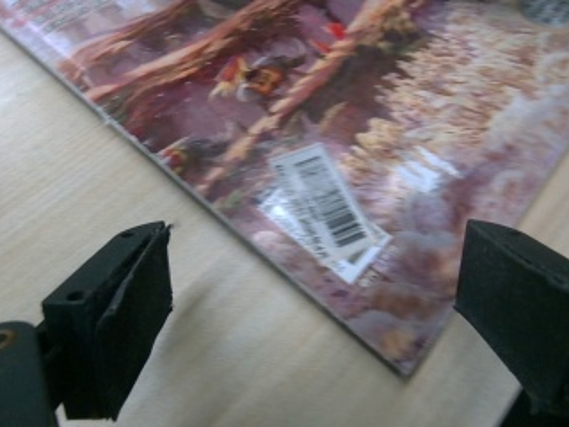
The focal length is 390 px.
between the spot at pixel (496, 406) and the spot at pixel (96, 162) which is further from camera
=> The farther one is the spot at pixel (96, 162).
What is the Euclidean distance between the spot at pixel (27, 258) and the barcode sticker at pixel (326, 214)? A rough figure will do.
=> approx 9 centimeters
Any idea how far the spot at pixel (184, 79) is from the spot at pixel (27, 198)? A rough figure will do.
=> It's about 7 centimeters.
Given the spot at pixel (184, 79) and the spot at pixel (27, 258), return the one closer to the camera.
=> The spot at pixel (27, 258), it seems.
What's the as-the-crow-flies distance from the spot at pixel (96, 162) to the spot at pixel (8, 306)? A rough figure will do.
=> They're about 5 centimeters apart.
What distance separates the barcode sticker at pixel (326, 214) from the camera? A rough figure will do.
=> Roughly 12 centimeters from the viewpoint.
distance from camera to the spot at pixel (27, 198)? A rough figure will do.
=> 13 centimeters from the camera.
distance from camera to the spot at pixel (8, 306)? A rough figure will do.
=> I'd say 11 centimeters.
